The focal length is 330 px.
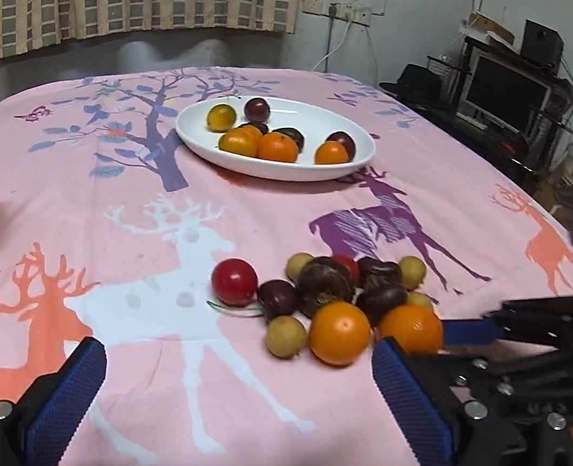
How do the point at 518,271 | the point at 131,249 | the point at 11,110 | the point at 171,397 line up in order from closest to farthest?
the point at 171,397 < the point at 131,249 < the point at 518,271 < the point at 11,110

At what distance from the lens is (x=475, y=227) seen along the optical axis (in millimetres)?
357

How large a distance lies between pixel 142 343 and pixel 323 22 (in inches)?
53.47

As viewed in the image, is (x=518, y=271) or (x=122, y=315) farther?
(x=518, y=271)

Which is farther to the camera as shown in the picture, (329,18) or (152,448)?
(329,18)

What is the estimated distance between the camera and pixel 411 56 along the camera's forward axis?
53.97 inches

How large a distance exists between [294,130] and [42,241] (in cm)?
31.0

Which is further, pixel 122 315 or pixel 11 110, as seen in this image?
pixel 11 110

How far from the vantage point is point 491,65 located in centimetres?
124.0

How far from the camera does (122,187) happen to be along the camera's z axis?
0.976ft

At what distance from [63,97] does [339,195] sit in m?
0.523

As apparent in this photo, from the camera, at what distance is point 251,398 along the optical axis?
16.6cm

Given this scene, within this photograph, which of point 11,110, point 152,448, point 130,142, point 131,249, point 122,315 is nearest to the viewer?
point 152,448

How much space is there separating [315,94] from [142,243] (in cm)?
54.9

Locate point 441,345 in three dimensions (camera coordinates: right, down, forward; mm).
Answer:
(101, 69, 186)

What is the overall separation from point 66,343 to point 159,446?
0.088m

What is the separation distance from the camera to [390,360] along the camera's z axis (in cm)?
9.9

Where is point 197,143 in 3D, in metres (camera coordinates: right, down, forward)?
(-0.090, -0.093, 0.324)

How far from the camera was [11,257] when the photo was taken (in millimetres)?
198

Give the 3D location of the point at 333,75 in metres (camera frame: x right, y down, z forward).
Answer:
(0.140, -0.433, 0.838)

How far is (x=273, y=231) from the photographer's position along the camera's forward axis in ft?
0.924

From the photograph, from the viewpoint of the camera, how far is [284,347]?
0.179 meters

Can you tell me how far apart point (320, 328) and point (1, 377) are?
0.642 feet
